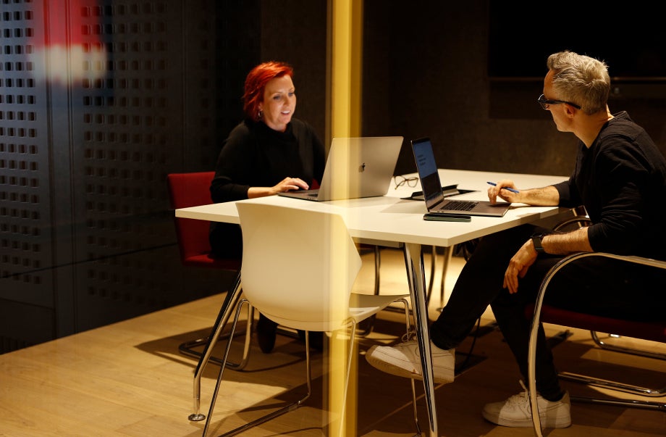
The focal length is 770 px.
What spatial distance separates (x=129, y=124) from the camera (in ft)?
12.4

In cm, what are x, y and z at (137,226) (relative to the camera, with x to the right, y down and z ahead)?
(-99, 4, 391)

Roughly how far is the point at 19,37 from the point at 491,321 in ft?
8.49

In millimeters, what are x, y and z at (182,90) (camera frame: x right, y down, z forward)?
(-801, -676, 4094)

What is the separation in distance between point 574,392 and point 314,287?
53.2 inches

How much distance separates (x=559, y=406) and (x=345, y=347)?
1171 mm

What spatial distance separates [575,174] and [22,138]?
223cm

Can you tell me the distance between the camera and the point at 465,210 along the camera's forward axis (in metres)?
2.61

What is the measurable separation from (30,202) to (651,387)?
2664 mm

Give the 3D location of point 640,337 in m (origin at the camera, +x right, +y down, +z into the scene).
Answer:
(0.89, 0.35, 2.24)

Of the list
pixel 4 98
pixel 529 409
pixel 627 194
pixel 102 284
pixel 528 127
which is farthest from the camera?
pixel 528 127

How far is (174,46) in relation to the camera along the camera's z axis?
13.2 feet

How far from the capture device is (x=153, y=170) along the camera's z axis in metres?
3.96

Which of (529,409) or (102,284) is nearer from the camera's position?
(529,409)

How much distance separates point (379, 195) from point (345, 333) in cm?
92

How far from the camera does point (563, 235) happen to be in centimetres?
235

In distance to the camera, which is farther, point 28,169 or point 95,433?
point 28,169

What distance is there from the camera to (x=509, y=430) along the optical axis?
261 centimetres

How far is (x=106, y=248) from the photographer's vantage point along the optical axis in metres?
3.74

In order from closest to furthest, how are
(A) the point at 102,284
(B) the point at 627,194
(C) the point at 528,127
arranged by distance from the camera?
(B) the point at 627,194, (A) the point at 102,284, (C) the point at 528,127

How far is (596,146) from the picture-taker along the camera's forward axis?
2.39 metres

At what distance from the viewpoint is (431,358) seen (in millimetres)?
2311

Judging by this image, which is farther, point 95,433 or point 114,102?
point 114,102
